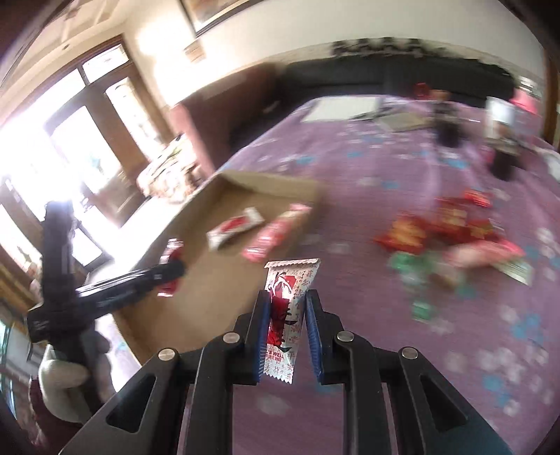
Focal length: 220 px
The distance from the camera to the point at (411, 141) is 13 inches.
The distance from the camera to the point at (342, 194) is 11 inches.
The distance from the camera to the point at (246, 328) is 3 inches.
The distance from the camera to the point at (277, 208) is 12 inches.
